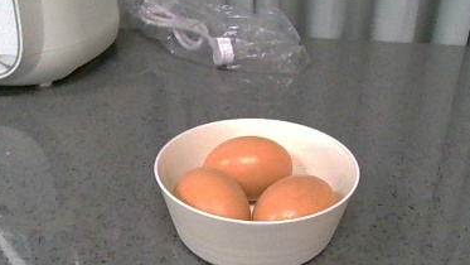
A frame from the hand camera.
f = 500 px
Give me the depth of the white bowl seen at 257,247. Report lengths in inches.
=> Roughly 10.0in.
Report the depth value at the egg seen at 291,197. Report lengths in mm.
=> Roughly 265mm.
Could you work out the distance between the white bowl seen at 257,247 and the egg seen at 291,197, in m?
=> Roughly 0.033m.
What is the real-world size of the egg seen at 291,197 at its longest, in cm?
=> Roughly 4.2cm.
